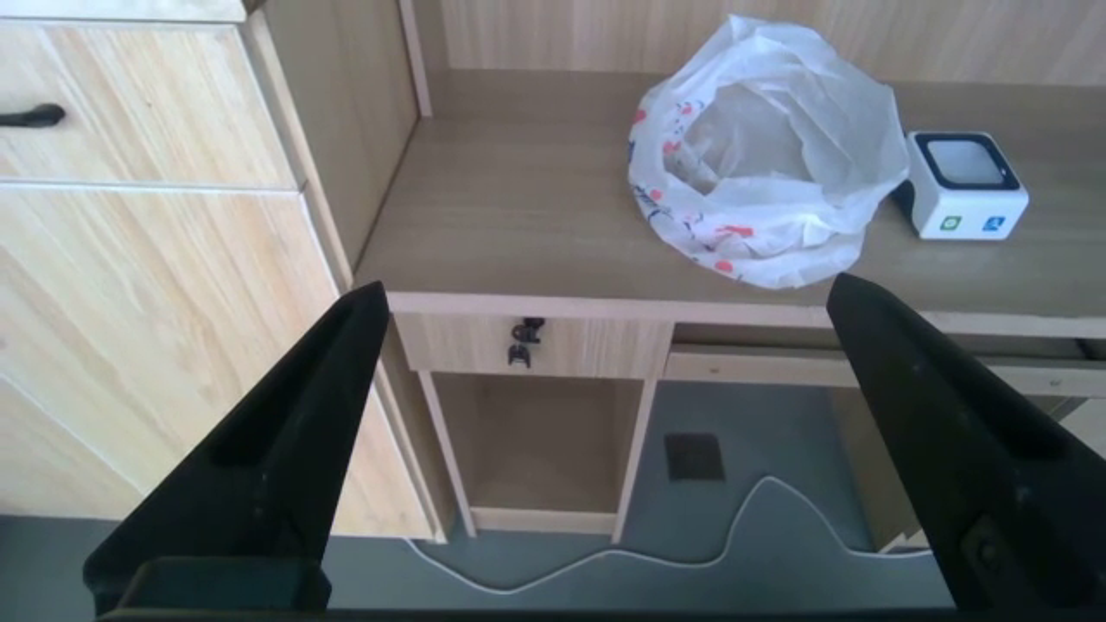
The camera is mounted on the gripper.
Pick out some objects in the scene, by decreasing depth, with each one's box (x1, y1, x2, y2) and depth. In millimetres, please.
- light wooden cabinet: [420, 371, 655, 541]; 1036 mm
- white plastic bag: [629, 16, 909, 289]; 672 mm
- small white box: [893, 131, 1028, 240]; 576 mm
- light wooden cabinet: [0, 0, 453, 539]; 448 mm

